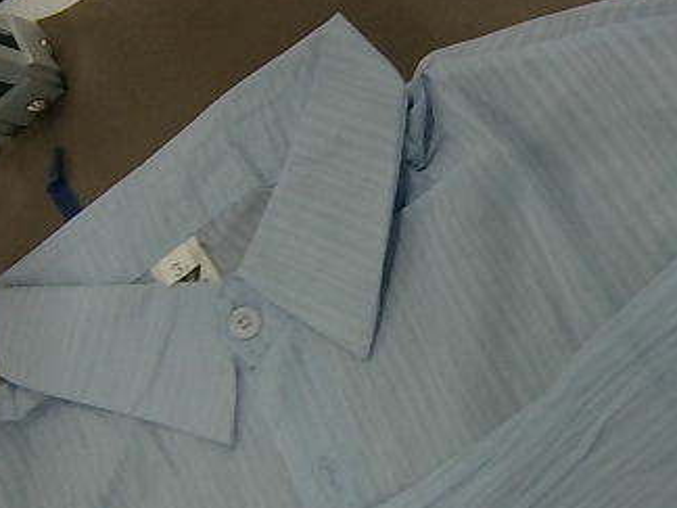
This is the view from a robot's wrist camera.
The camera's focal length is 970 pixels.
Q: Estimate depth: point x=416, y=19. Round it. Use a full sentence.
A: From the lens, point x=416, y=19 is about 36 centimeters away.
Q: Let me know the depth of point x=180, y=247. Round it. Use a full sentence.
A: Point x=180, y=247 appears at a camera distance of 40 centimeters.
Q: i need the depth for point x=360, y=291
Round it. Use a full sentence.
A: The range from the camera to point x=360, y=291 is 36 centimeters.
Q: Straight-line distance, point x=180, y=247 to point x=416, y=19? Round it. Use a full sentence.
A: Taking depth into account, point x=180, y=247 and point x=416, y=19 are 13 centimeters apart.
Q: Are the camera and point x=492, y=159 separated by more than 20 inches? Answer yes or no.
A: No.
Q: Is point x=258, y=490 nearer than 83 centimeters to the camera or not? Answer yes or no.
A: Yes.
